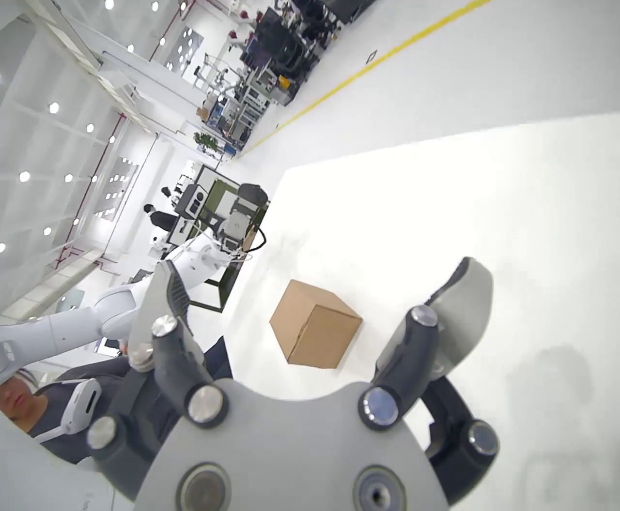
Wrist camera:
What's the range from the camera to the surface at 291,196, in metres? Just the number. 0.70
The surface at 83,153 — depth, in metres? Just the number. 5.62
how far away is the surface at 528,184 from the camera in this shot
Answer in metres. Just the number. 0.20
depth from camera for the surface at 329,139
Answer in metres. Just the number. 2.23
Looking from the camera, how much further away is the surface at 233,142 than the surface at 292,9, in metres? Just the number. 2.69
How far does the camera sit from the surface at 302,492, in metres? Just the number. 0.04
